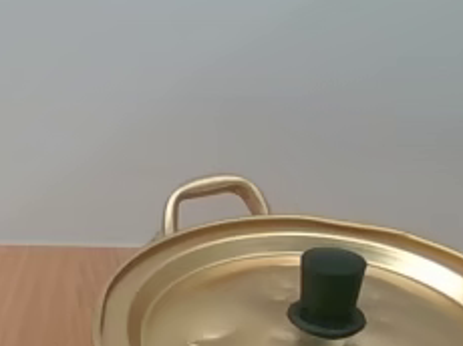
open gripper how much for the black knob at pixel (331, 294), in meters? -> 0.021 meters.
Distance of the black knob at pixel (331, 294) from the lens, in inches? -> 10.6 inches.
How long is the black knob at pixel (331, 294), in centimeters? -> 3.2 centimeters.
